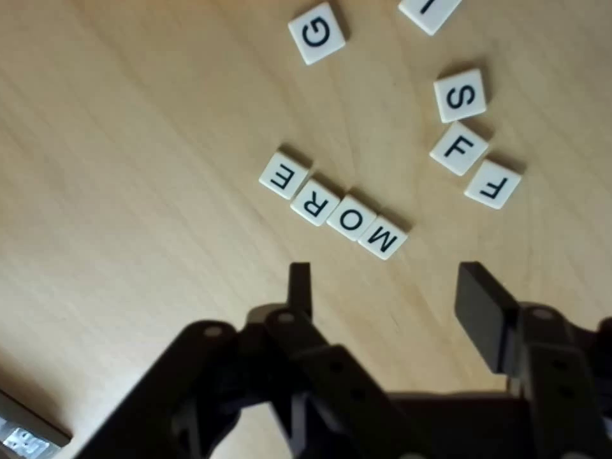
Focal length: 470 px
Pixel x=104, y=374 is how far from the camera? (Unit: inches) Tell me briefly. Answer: The depth of pixel x=104, y=374 is 12.2 inches.
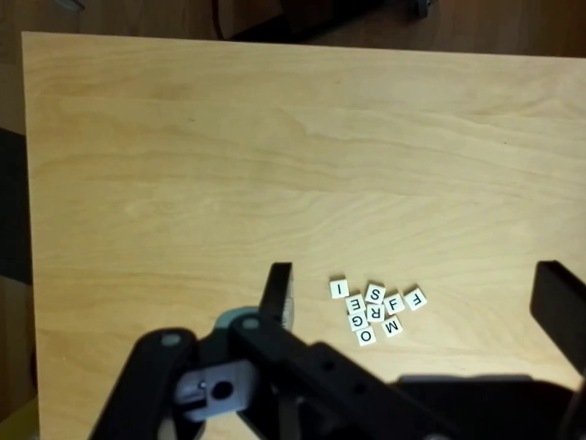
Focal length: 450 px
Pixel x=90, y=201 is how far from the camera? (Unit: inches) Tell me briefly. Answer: The depth of pixel x=90, y=201 is 19.6 inches.
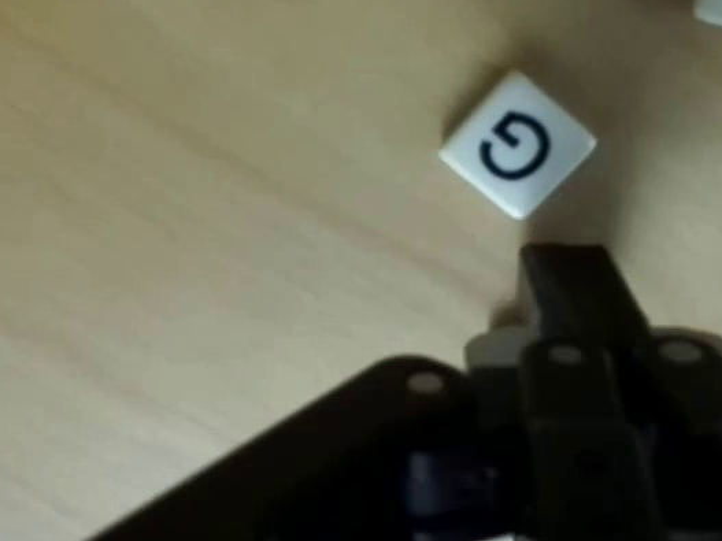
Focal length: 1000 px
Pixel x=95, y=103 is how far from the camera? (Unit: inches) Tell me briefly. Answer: The depth of pixel x=95, y=103 is 6.5 inches.
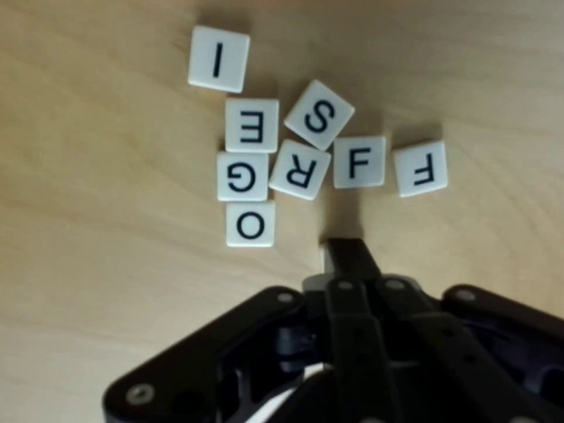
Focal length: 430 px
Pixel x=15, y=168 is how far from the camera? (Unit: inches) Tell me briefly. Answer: The depth of pixel x=15, y=168 is 6.0 inches.
